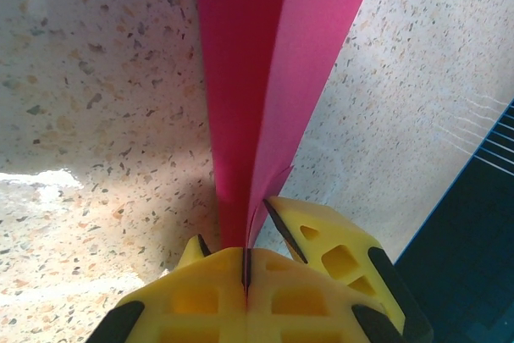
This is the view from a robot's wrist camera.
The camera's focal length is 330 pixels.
Prompt: which way in the cam pic up or down so the jaws face the pink paper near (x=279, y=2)
Reply in plain English.
Response: In the gripper's camera frame, the direction toward the pink paper is up.

Prompt: Does the TCP fall short of the pink paper after 7.9 centimeters along its heading?
Response: no

Prompt: How far laterally do the gripper fingers have to travel to be aligned with the pink paper (centimeters)? Reply in plain English.
Response: For the fingers to line up with the pink paper, the hand should shift 0.9 centimeters right.

